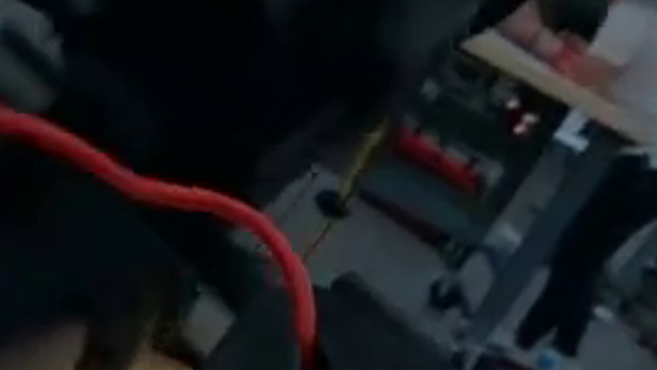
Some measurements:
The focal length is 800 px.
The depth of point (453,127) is 318 cm.
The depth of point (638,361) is 352 cm.
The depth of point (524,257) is 263 cm.
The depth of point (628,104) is 249 cm.
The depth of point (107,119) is 16 cm.
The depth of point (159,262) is 15 cm.
